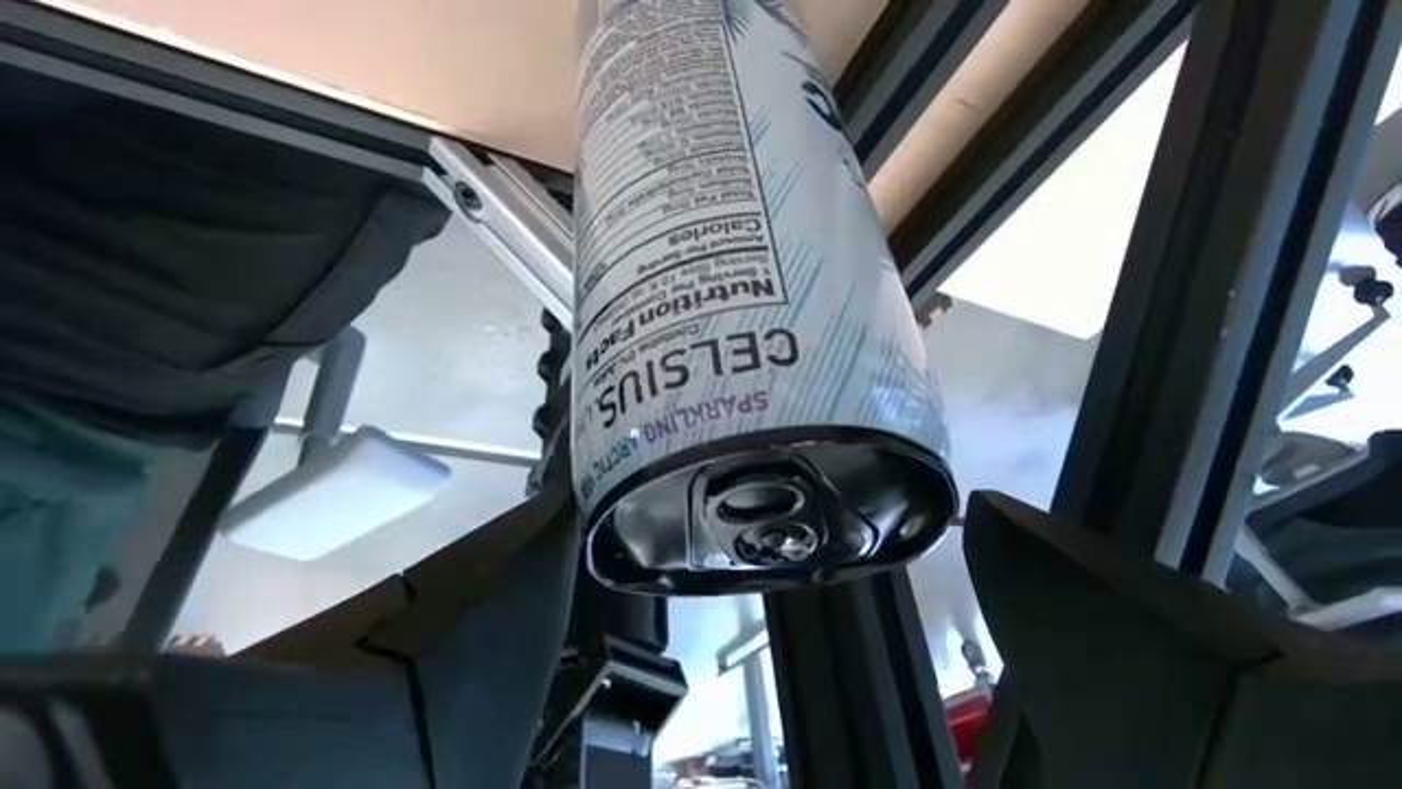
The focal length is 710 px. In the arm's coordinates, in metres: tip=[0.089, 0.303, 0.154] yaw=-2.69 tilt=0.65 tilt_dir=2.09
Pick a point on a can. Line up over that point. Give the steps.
Can: pixel (761, 437)
Where the gripper would land: (779, 518)
Gap right in the picture: about -0.004 m
Gap up in the picture: about 0.022 m
Picture right, in the arm's axes = (cos(yaw), sin(yaw)) = (cos(-2.69), sin(-2.69)) = (-0.900, -0.436)
Picture up, in the arm's axes = (-sin(yaw), cos(yaw)) = (0.436, -0.900)
Move = gap right * picture right + gap up * picture up = -0.004 * (-0.900, -0.436) + 0.022 * (0.436, -0.900) = (0.013, -0.018) m
Goal = tip + move = (0.089, 0.303) + (0.013, -0.018) = (0.102, 0.285) m
Length of the move = sqrt(0.013^2 + (-0.018)^2) = 0.022 m
Lined up before moving (within 0.02 m)? 0.022 >= 0.02, so no
